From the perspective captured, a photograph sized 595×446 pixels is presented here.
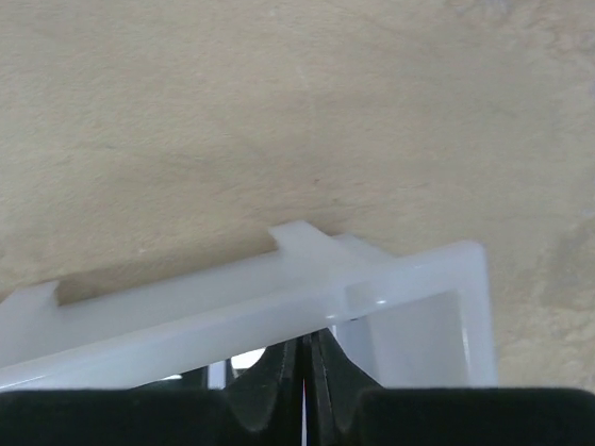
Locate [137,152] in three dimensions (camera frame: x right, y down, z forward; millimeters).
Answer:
(-56, -25, 166)

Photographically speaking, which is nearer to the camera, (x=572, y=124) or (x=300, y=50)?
(x=300, y=50)

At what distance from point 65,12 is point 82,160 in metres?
0.048

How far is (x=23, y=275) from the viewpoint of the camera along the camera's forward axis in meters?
0.162

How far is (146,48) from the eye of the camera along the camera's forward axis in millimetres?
161

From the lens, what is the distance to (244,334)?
105 mm

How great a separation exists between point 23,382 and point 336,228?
0.404ft

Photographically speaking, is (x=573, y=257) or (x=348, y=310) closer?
(x=348, y=310)

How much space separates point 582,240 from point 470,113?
3.64 inches

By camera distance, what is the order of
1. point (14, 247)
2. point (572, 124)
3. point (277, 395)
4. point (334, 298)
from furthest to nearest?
point (572, 124)
point (14, 247)
point (334, 298)
point (277, 395)

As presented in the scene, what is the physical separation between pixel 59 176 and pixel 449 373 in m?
0.142

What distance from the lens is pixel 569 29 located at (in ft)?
0.673

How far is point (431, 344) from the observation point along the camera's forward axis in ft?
0.461

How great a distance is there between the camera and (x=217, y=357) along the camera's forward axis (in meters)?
0.105

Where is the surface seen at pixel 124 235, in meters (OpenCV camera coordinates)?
(-0.063, 0.005, 0.169)

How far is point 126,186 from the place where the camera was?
0.545 ft

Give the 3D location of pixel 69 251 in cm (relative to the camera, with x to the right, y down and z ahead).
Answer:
(-8.0, 1.0, 16.5)

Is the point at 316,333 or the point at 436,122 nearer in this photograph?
the point at 316,333

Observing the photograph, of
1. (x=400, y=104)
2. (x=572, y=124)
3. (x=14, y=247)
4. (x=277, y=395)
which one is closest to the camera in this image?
(x=277, y=395)

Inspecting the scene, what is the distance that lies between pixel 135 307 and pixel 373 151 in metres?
0.108

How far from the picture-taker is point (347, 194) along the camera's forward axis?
189mm

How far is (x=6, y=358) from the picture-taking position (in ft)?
0.377

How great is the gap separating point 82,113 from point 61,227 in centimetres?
4.0
